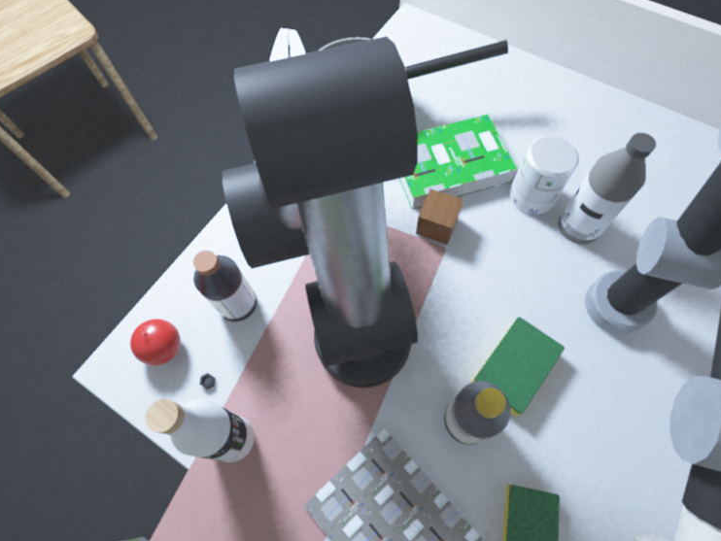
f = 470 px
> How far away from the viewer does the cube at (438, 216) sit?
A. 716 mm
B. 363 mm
A. 716 mm
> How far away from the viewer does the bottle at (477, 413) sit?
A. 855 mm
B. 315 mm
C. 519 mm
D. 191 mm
C. 519 mm
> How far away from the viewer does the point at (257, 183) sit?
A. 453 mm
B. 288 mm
A. 453 mm
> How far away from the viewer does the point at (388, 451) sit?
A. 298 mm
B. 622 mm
B. 622 mm
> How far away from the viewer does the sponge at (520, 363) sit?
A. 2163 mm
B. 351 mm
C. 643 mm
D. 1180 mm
C. 643 mm
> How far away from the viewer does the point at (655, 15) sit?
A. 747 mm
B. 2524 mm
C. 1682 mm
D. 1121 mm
A. 747 mm
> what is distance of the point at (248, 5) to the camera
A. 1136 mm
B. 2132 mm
B. 2132 mm
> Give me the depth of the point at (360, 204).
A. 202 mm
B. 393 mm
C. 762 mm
B. 393 mm
